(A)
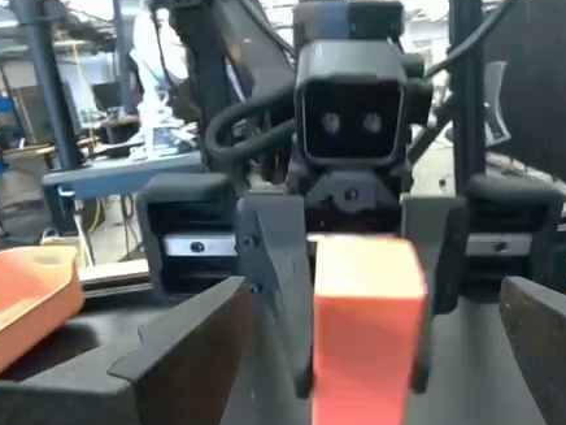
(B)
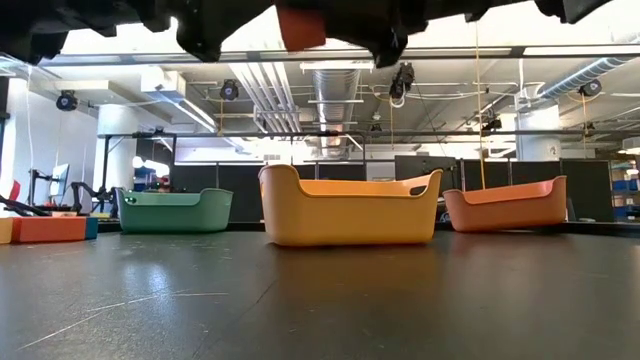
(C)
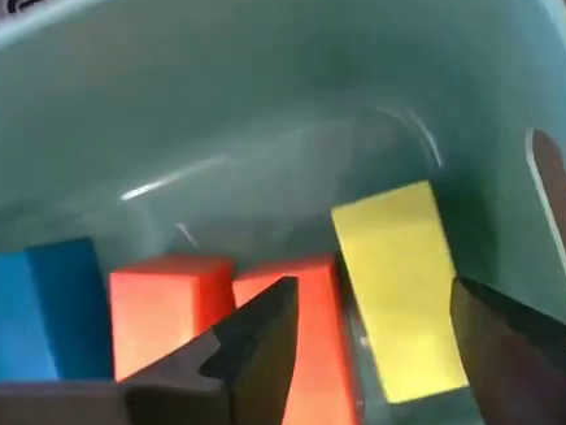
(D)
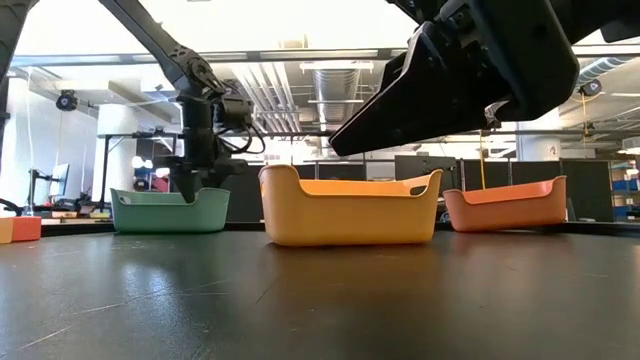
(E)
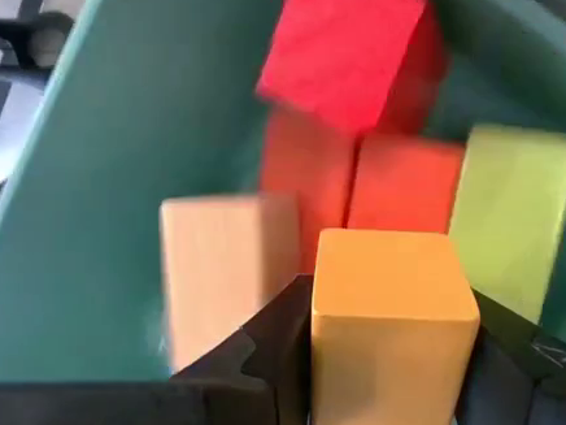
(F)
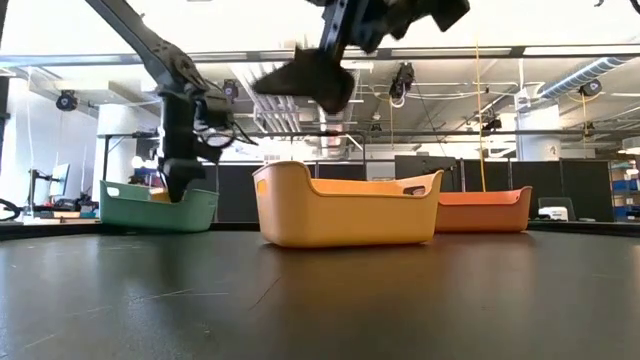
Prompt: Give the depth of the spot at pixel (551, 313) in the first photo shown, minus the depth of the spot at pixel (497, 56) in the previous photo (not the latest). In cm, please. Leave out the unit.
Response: -4.5

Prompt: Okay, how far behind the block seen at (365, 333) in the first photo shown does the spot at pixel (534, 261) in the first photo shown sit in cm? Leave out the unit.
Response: 7.1

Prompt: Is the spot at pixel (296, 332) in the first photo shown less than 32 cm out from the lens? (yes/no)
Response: yes

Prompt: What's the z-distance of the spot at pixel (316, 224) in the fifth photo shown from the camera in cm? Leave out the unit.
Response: 13.6

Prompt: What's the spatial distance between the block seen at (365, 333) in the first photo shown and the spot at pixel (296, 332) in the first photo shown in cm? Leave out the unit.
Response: 2.6

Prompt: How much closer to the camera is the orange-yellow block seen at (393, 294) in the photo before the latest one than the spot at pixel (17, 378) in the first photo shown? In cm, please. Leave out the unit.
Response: 41.5

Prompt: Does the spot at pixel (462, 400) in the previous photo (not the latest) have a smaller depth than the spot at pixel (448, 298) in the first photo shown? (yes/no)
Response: yes

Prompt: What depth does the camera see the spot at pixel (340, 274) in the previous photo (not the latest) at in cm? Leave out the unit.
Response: 7.8

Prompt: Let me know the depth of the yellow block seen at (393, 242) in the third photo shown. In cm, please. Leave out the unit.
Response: 11.3

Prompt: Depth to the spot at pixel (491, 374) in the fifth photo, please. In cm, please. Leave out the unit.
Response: 6.8

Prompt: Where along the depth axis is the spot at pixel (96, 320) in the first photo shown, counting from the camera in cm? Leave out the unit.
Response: 59.3

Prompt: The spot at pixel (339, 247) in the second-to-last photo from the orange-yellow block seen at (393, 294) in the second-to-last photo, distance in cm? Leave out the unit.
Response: 1.8

